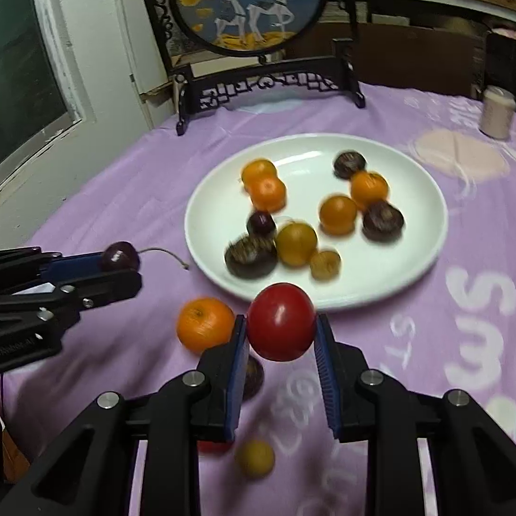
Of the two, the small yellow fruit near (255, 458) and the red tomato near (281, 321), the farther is the small yellow fruit.
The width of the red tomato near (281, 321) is twenty-seven millimetres.
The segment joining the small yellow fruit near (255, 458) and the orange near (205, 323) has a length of ninety-nine millimetres.
